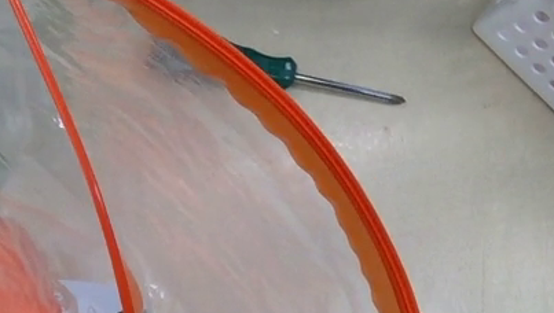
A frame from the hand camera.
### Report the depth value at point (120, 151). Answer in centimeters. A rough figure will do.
Approximately 33 cm

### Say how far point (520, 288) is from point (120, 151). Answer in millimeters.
Approximately 266 mm

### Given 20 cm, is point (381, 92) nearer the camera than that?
No

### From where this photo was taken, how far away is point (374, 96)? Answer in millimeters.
Approximately 385 mm

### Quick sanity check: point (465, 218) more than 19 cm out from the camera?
Yes

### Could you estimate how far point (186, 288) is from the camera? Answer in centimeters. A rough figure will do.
Approximately 33 cm

